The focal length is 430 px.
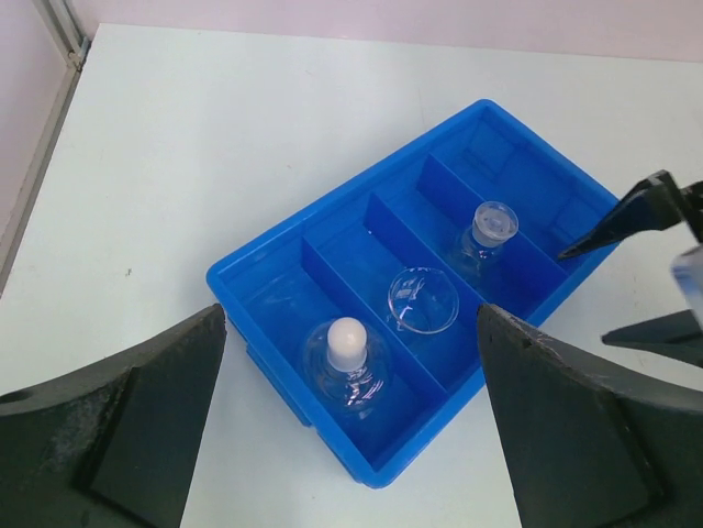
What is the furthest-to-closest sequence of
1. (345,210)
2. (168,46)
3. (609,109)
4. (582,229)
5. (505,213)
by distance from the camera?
(609,109), (168,46), (582,229), (345,210), (505,213)

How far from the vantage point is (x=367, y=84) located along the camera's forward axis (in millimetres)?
561

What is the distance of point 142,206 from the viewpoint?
0.438 meters

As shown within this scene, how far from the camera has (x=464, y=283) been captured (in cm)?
37.5

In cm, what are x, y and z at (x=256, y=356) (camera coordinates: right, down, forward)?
(-8.4, 7.6, 36.3)

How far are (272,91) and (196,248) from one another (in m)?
0.236

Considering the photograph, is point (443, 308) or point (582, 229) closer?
point (443, 308)

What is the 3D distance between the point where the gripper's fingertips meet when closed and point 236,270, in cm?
21.1

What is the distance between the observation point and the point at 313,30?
585mm

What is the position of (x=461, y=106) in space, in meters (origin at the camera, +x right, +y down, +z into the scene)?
(0.140, -0.212, 0.563)

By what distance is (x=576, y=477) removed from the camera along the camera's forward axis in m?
0.084

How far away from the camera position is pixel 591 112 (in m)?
0.587

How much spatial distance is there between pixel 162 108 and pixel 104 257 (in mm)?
203

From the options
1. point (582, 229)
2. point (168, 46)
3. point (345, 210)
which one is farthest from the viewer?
point (168, 46)

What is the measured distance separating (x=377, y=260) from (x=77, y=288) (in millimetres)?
281

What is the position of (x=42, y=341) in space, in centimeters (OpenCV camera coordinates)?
(-26.7, 6.3, 36.3)

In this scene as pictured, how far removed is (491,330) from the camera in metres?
0.134

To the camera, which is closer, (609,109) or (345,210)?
(345,210)

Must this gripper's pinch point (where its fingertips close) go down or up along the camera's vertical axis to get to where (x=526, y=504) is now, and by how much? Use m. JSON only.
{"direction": "down", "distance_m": 0.042}

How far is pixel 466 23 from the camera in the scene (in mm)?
592

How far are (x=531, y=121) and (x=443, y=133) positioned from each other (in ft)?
0.683

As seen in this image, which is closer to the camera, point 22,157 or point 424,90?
point 22,157

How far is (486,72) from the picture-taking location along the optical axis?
0.601 m

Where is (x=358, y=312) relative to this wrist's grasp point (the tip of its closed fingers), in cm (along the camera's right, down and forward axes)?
(0.5, 2.1, 21.9)

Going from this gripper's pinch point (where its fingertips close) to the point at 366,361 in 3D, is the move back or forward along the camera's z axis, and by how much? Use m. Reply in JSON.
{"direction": "forward", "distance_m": 0.177}

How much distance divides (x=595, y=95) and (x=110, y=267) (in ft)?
2.157

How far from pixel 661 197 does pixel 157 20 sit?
0.611 metres
